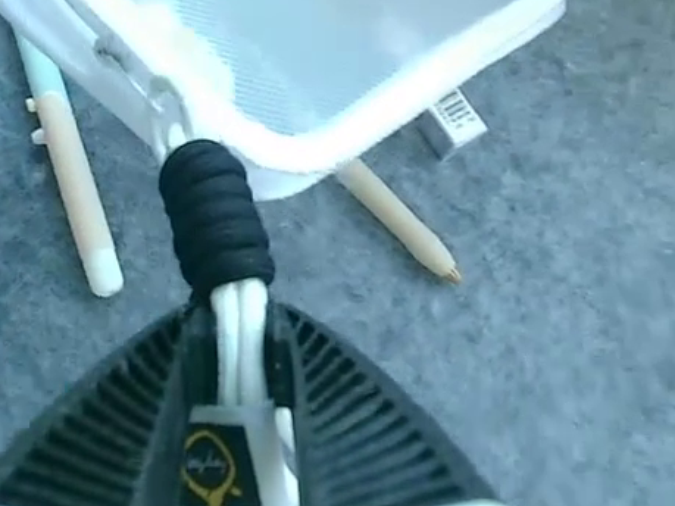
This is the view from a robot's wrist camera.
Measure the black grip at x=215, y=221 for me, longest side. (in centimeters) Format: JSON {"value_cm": 3.0}
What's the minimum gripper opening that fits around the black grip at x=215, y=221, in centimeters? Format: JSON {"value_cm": 1.7}
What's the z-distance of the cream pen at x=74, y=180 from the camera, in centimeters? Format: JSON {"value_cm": 23.8}
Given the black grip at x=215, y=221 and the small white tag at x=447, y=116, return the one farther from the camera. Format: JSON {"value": "small white tag"}
